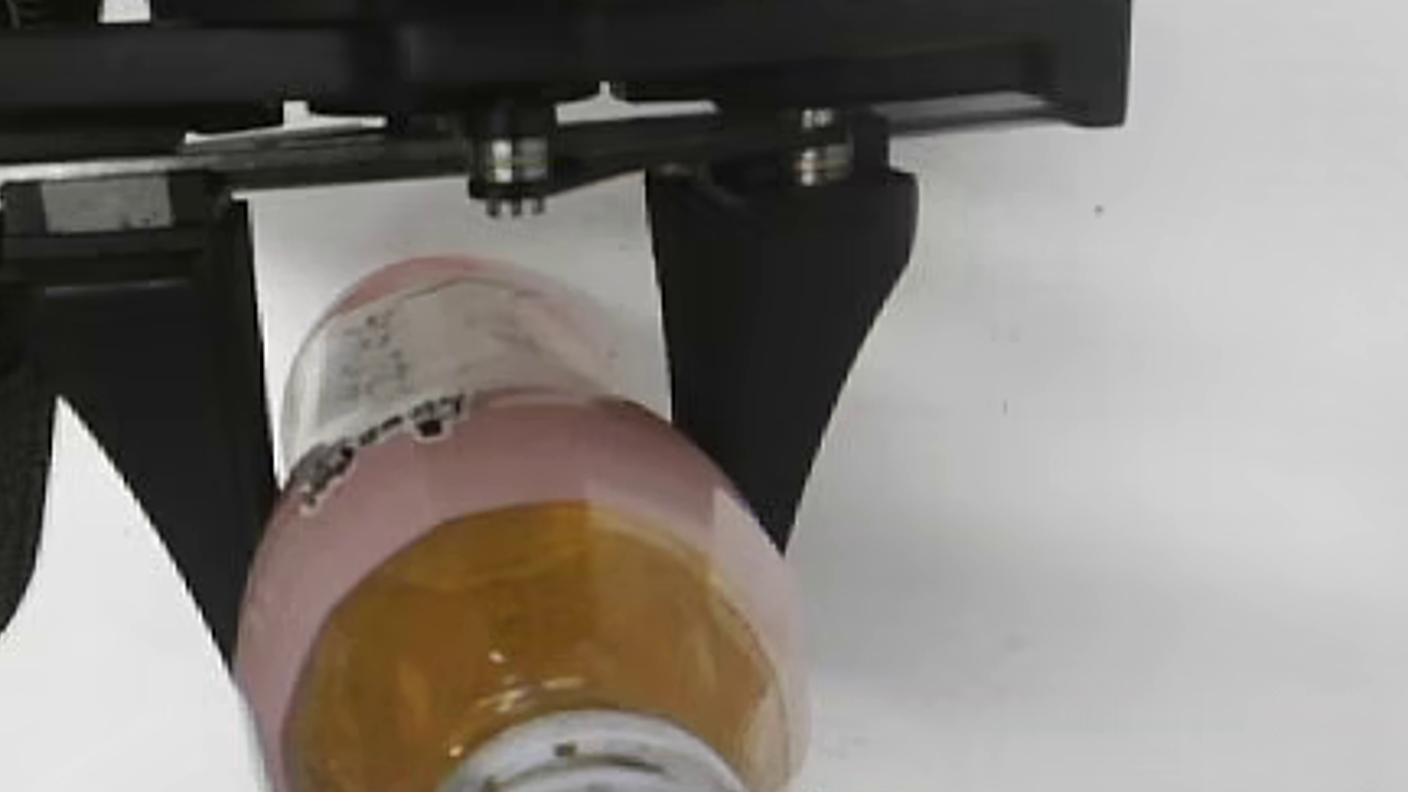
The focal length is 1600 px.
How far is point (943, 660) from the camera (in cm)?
35.4
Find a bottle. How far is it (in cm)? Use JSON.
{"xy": [523, 607], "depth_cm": 14.8}
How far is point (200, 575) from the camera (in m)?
0.184
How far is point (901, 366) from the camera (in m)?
0.337
